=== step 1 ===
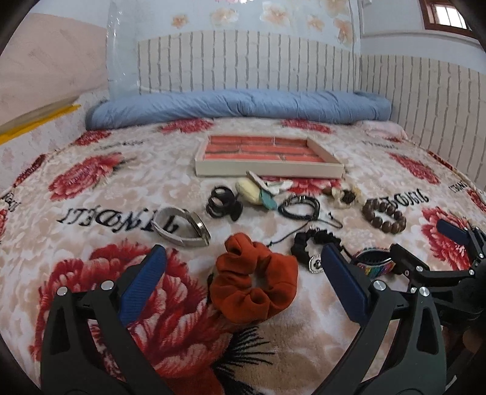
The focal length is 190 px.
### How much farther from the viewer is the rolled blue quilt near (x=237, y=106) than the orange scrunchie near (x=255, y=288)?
Approx. 29.6 inches

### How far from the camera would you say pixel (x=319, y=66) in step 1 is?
Approx. 45.4 inches

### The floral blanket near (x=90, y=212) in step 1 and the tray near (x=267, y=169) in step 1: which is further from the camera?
The tray

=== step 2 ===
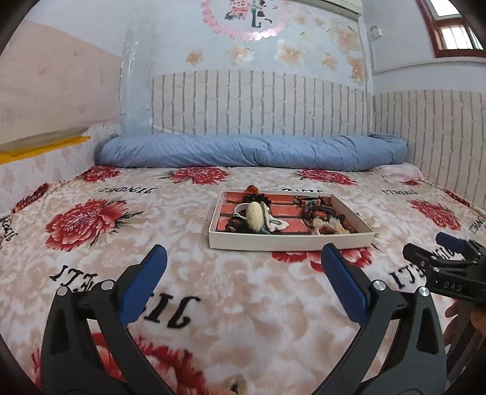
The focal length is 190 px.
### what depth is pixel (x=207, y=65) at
Approx. 43.0 inches

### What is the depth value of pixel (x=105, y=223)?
Approx. 13.8 inches

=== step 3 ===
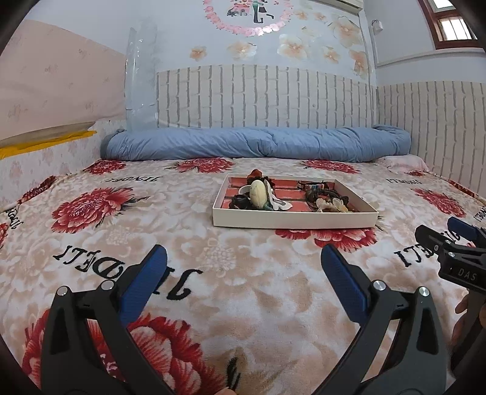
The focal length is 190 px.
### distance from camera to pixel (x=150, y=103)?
Approx. 45.9 inches

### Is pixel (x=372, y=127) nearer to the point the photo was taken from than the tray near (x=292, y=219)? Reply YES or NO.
NO

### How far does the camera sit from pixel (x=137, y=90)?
Approx. 43.5 inches

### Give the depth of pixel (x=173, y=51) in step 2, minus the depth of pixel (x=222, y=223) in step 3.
27.5 inches

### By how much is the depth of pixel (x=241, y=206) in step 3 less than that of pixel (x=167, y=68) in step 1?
28.4 inches

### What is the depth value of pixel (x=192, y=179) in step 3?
Approx. 22.8 inches

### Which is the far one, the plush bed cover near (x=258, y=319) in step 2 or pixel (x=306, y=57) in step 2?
Pixel (x=306, y=57) in step 2

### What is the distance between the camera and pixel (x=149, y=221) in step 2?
Approx. 15.3 inches

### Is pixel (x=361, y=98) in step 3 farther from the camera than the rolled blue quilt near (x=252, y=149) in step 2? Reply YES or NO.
YES

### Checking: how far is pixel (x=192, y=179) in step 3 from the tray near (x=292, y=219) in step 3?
Approx. 14.6 inches

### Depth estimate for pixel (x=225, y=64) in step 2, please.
Approx. 43.2 inches

